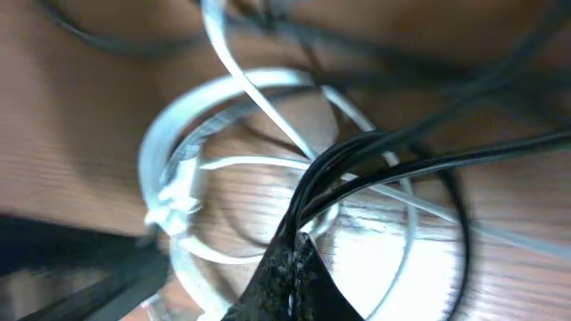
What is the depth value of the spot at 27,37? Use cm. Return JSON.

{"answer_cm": 17.0}

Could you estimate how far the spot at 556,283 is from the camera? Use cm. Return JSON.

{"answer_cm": 9.6}

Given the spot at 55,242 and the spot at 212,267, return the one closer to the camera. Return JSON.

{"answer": "spot at 55,242"}

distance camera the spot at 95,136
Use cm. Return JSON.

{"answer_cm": 16.7}

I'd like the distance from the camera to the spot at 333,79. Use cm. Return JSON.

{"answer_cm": 10.9}

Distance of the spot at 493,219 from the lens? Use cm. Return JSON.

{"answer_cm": 9.9}

